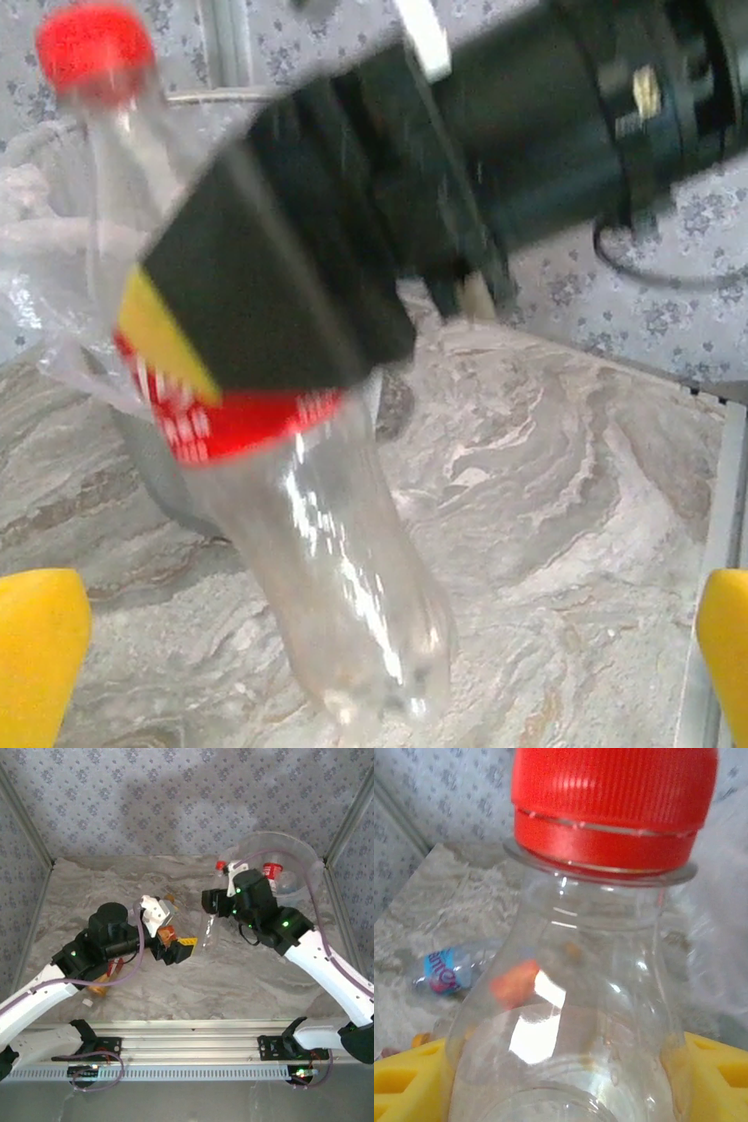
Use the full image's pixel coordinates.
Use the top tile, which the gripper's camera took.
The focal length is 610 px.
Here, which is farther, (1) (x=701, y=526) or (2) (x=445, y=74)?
(1) (x=701, y=526)

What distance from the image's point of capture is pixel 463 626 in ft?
1.467

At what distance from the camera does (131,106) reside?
0.584 ft

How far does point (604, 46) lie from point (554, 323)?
0.675 m

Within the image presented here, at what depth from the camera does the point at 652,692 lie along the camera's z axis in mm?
413

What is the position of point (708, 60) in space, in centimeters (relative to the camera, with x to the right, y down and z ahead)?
(7.1, -6.6, 12.7)

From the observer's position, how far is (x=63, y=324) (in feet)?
0.974

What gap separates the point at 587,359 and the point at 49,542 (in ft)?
1.848

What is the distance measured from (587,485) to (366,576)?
1.307 ft

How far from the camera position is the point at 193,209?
0.418 feet

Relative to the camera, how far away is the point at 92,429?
1.936 feet

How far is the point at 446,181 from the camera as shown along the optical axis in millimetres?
121

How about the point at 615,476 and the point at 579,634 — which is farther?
the point at 615,476

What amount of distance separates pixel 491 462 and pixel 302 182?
1.564ft

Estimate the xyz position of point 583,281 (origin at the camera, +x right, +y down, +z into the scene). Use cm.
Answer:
(25.1, -11.1, 72.7)

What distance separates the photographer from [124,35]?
0.548ft

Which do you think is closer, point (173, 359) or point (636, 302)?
point (173, 359)
